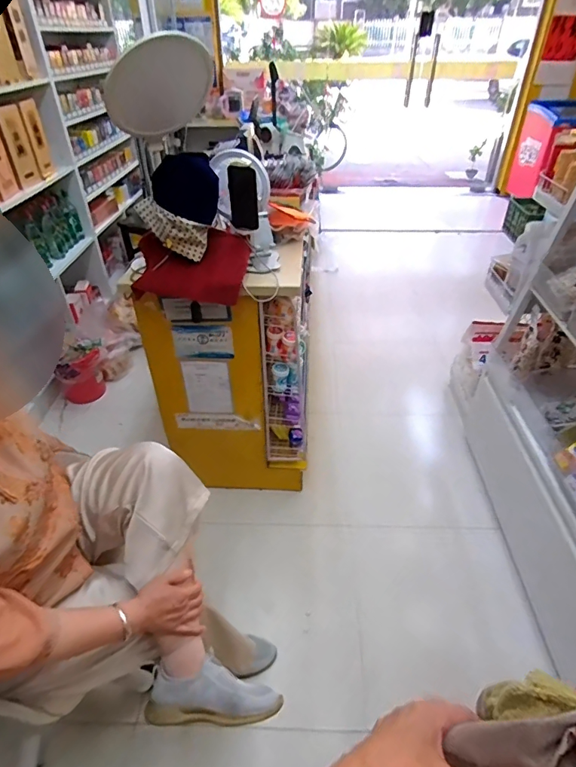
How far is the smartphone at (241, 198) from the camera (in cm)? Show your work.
Edges: (241, 165), (245, 231)
Physical size across the line of sight: about 17.2 cm
Size in the image = sqrt((245 - 241)^2 + (231 - 165)^2) = 66 px
Focal length: about 440 px
Distance from the camera = focal length * physical size / size in the image = 440 * 17.2 / 66 = 114.7 cm
